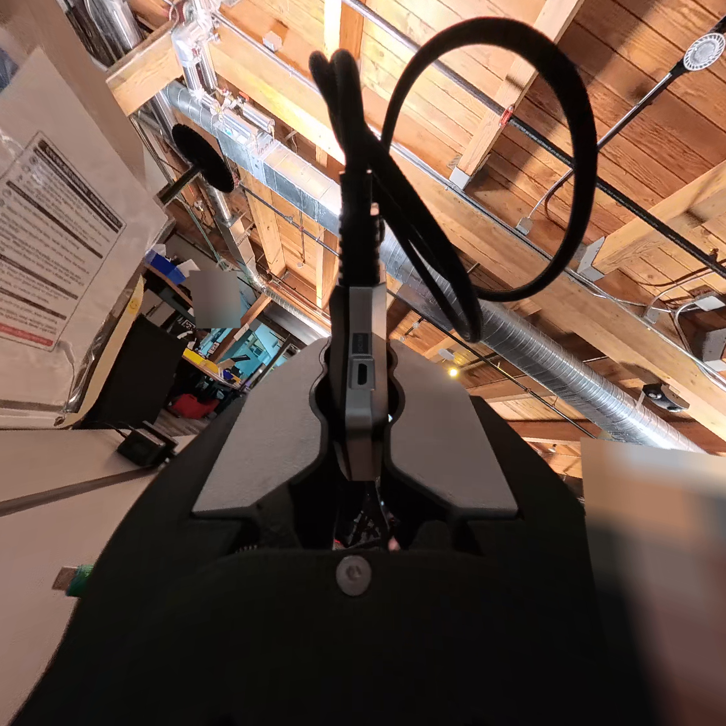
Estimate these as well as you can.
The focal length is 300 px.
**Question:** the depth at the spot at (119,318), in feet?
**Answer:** about 1.4 ft

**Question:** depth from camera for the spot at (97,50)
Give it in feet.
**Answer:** about 9.3 ft

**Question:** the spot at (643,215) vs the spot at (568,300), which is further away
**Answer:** the spot at (568,300)

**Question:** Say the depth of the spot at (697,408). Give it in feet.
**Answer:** about 8.4 ft

